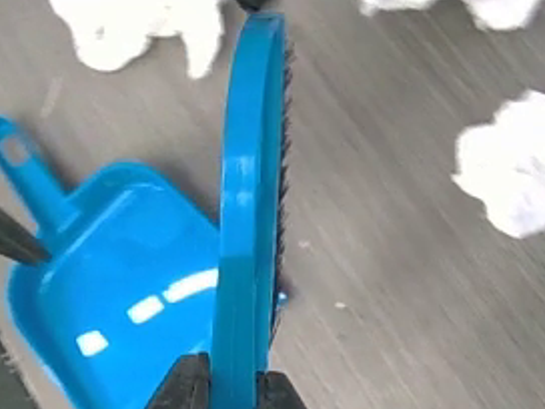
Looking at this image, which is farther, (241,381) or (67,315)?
(67,315)

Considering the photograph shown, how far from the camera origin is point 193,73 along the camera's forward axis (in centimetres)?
41.0

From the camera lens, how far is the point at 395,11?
0.383 meters

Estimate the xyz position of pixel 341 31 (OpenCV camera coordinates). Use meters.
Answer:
(0.033, -0.083, 0.391)

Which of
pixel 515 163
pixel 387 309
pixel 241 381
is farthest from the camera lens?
pixel 387 309

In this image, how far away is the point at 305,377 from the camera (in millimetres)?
375

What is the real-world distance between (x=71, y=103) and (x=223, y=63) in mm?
91

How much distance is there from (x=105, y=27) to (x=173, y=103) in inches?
2.09

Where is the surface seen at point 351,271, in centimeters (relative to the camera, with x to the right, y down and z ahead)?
(3.7, 3.2, 37.4)

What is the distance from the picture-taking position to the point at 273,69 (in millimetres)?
175

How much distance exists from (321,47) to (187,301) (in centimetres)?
14.2

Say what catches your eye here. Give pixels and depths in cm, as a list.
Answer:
- blue brush (249, 237): 15.9 cm

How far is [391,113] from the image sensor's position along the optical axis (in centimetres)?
37.8

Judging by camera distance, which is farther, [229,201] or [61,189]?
[61,189]

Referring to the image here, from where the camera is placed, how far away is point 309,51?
1.296ft

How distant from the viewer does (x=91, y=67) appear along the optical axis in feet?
1.423

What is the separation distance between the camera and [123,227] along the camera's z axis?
0.413m

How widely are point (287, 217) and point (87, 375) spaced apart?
13.8 centimetres
